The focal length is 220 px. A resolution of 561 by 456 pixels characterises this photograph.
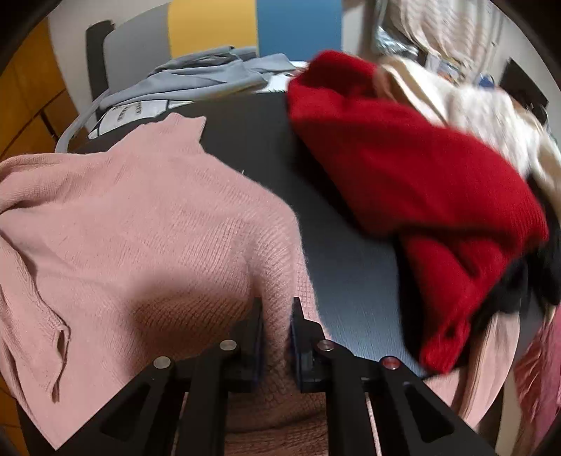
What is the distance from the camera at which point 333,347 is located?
74 mm

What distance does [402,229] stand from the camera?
16.6 cm

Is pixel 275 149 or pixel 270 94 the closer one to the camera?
pixel 275 149

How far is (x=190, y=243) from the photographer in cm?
16.1

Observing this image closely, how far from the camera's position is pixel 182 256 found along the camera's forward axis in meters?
0.157

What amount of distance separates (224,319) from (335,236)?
11.5cm

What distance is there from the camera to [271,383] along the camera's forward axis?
0.092 meters

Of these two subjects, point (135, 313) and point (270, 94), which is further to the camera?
point (270, 94)

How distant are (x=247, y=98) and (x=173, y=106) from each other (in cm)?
41.3

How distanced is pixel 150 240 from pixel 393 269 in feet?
0.714

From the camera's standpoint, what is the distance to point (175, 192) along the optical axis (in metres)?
0.195

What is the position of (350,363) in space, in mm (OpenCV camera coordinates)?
(26, 43, 64)

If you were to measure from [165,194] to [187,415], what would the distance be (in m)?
0.203

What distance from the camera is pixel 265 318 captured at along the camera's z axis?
0.104m

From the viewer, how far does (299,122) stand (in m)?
0.192

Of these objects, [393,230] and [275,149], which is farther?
[275,149]

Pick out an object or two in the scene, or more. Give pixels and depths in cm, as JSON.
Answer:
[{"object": "red garment", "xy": [414, 182], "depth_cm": 13.6}, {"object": "table", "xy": [351, 281], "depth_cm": 16.6}]

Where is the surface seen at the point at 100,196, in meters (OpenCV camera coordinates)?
(-0.216, -0.055, 0.194)
